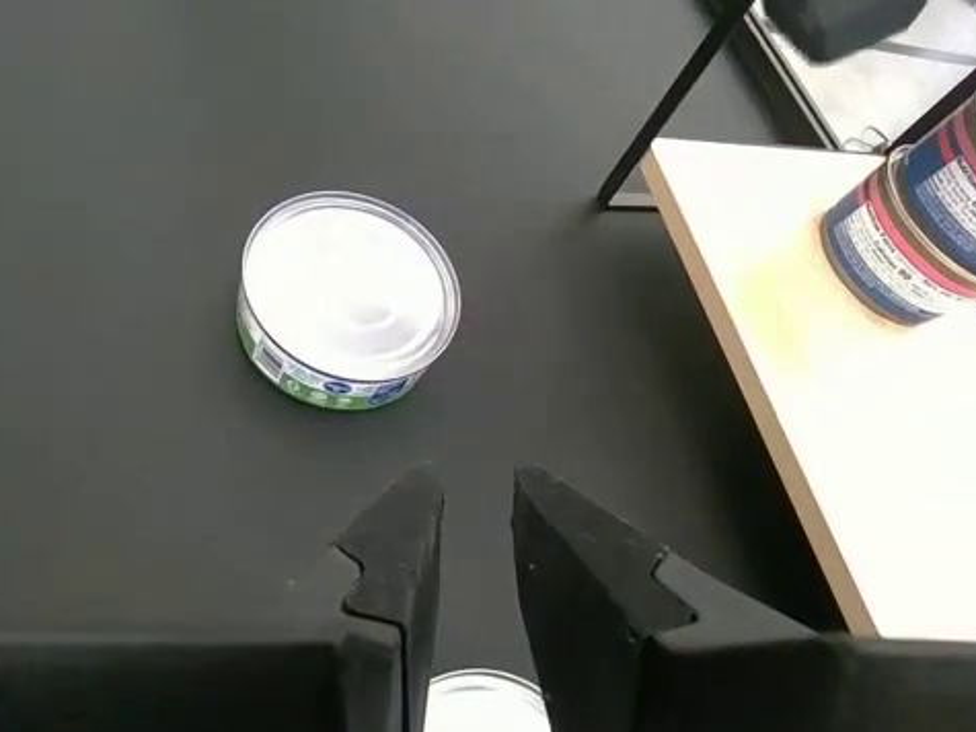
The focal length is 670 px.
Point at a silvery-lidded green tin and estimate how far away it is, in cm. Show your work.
Location: (350, 297)
Endpoints: (237, 301), (461, 301)
Apparent span = 461 - 237 = 224 px
Real span: about 8.6 cm
Depth = focal length * real span / apparent span = 670 * 8.6 / 224 = 25.7 cm
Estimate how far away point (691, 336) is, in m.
0.351
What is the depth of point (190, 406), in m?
0.246
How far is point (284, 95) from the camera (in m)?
0.332
